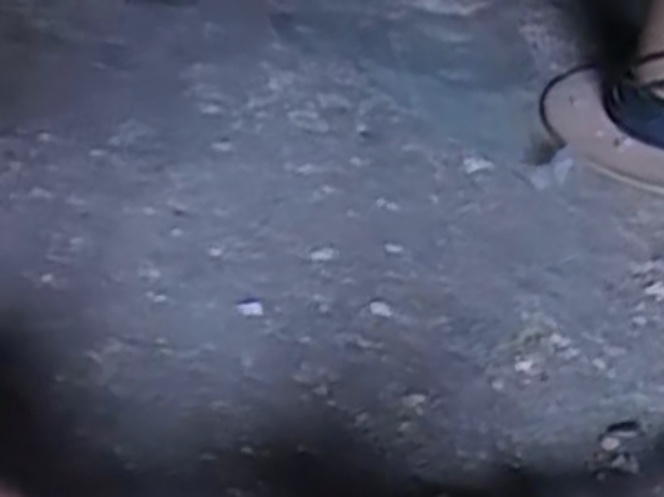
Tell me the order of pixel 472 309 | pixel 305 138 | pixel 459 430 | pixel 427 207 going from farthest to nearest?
1. pixel 305 138
2. pixel 427 207
3. pixel 472 309
4. pixel 459 430

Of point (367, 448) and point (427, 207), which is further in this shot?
point (427, 207)

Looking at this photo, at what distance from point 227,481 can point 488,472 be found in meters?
0.184

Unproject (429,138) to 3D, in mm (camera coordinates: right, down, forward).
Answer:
(103, -116, 1149)

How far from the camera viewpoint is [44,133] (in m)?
1.072

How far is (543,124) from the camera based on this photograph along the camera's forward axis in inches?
46.06

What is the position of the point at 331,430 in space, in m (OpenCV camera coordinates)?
(-0.001, 0.132, 0.780)

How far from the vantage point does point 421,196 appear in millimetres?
1046

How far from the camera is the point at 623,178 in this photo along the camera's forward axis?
3.681 feet

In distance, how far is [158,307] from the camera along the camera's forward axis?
2.900ft

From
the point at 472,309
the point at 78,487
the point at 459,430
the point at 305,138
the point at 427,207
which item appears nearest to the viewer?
the point at 78,487

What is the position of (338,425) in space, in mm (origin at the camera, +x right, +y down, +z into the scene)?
(5, 129, 785)

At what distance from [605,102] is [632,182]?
109mm

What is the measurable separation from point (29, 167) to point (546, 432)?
1.784ft

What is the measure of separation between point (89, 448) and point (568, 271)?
46.0 cm

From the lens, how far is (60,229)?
925 millimetres

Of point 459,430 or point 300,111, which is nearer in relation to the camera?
point 459,430

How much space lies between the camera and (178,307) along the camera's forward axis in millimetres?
890

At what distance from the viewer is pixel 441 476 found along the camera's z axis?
2.461ft

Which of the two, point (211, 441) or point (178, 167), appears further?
point (178, 167)

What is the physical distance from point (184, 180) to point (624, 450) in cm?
47.7

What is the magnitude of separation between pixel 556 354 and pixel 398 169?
0.960 ft

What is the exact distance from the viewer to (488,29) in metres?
1.480
